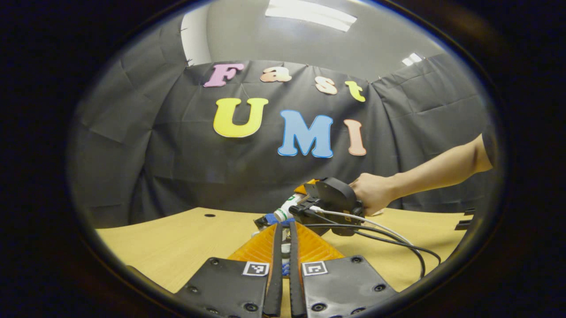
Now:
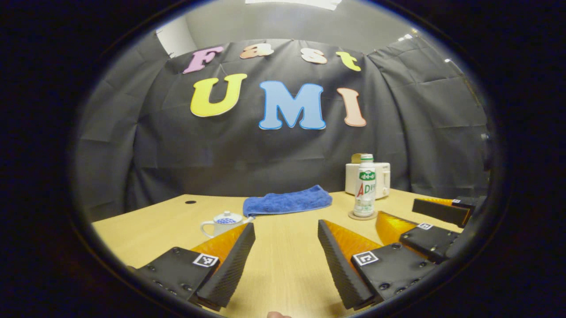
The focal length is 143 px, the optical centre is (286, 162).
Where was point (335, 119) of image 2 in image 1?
[341, 149]
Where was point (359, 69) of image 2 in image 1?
[363, 99]
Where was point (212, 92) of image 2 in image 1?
[235, 112]
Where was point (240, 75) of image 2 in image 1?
[262, 100]
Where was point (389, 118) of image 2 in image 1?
[386, 147]
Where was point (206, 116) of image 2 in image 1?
[230, 137]
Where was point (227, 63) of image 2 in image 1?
[248, 84]
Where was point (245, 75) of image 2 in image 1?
[266, 100]
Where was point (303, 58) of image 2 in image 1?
[317, 88]
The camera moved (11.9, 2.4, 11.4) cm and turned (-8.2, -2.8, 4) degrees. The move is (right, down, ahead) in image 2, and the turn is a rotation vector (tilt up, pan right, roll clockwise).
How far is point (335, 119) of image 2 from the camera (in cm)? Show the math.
Match in image 1: (341, 149)
Lens distortion: too large to triangulate
Depth ≈ 74.1 cm
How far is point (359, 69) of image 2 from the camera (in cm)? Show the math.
Match in image 1: (363, 99)
Lens distortion: too large to triangulate
Depth ≈ 76.0 cm
